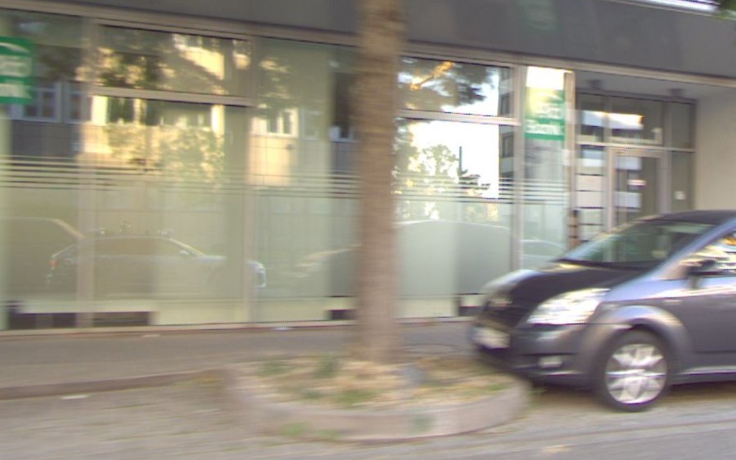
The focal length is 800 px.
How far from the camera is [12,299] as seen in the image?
30.4 ft

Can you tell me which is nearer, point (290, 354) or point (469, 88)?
point (290, 354)

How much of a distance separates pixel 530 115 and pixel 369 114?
537 centimetres

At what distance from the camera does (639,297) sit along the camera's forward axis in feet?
19.7

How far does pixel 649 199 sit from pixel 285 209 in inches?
313

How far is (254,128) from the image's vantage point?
10311mm

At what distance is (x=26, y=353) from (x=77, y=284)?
4.95ft

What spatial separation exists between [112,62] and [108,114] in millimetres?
3952

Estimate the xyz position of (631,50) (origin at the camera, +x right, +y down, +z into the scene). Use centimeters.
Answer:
(376, -245, 1105)

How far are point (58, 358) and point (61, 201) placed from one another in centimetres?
218

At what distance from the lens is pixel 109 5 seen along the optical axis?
9.50 meters

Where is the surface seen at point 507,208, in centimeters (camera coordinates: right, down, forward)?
(199, -29, 1128)

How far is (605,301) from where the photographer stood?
5964 mm

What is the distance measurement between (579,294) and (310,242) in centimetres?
492

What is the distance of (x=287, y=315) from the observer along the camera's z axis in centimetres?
1040

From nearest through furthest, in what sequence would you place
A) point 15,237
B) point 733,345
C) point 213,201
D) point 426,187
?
1. point 733,345
2. point 15,237
3. point 213,201
4. point 426,187

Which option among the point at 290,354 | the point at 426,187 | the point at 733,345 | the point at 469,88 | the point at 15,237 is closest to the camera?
the point at 733,345

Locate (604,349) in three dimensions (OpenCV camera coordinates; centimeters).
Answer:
(180, 87, 595)

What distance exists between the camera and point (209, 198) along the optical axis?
32.7ft

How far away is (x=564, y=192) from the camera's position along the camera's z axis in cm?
1130

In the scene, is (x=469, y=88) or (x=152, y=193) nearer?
(x=152, y=193)

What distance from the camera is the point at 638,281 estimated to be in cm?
614
